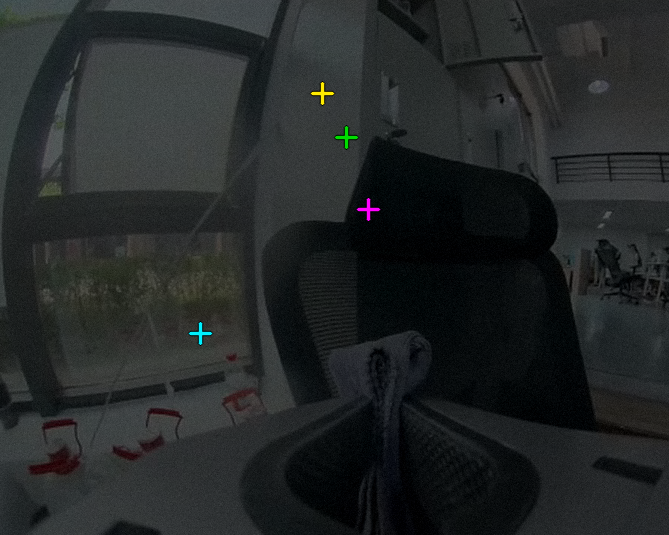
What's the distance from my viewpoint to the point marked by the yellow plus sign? Approximately 0.425 m.
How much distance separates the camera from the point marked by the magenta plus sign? Approximately 0.244 m.
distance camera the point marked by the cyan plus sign Approximately 0.924 m.
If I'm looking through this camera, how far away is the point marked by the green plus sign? Approximately 0.348 m.
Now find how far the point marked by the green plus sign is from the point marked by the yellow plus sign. Approximately 0.180 m.
